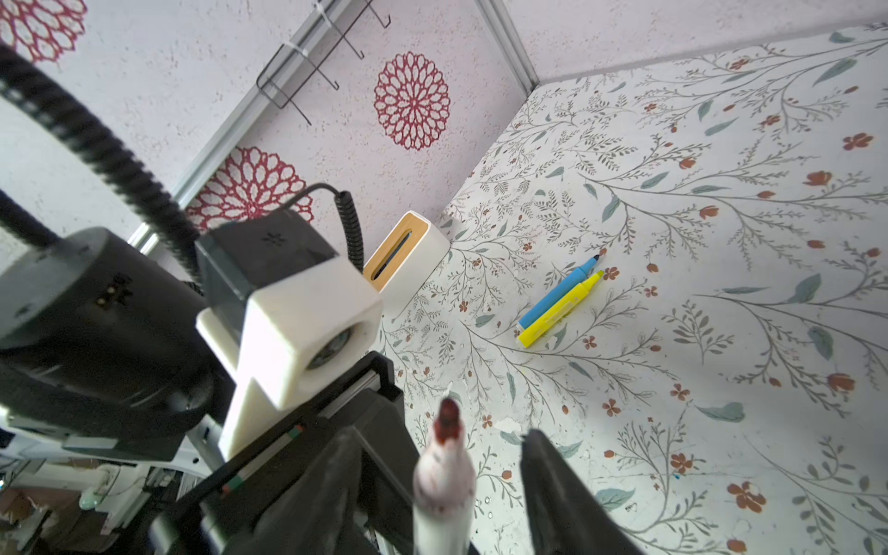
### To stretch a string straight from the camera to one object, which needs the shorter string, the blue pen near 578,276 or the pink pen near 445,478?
the pink pen

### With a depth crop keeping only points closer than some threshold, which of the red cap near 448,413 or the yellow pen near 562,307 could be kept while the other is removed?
the red cap

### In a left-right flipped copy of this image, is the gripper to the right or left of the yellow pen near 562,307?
right

